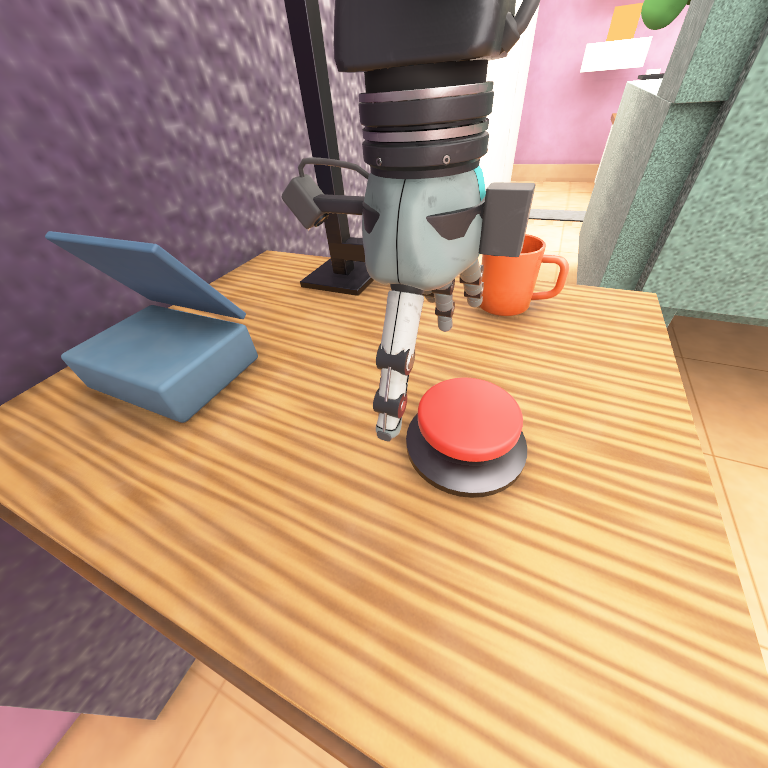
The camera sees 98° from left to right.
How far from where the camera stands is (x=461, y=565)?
242 millimetres

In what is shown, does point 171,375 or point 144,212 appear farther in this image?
point 144,212

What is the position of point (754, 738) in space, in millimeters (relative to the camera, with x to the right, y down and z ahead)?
(193, 184, 171)

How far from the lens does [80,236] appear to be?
0.336m

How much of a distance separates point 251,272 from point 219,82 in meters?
0.313

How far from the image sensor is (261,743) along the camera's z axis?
28.92 inches

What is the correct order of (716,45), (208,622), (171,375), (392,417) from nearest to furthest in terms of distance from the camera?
(392,417)
(208,622)
(171,375)
(716,45)

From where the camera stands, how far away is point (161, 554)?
263mm

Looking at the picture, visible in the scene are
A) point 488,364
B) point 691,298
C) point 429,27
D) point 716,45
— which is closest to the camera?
point 429,27

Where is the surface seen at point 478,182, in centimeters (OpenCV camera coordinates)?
(4.5, -9.7, 15.8)

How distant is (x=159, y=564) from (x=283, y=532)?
96mm

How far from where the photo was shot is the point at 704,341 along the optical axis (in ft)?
5.398

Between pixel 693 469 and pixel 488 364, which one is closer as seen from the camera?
pixel 693 469

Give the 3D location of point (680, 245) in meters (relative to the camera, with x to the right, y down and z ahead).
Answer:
(0.807, -0.377, 0.897)

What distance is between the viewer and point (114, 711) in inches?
26.26

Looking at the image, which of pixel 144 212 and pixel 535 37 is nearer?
pixel 144 212

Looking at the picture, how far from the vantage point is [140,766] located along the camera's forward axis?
0.722 m

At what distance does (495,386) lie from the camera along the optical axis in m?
0.307

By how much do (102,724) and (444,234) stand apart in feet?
4.179

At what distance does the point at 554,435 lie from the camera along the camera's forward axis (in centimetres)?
32.1

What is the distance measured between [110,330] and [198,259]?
24.7 cm

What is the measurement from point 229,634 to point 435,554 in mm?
150

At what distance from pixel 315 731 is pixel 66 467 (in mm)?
336
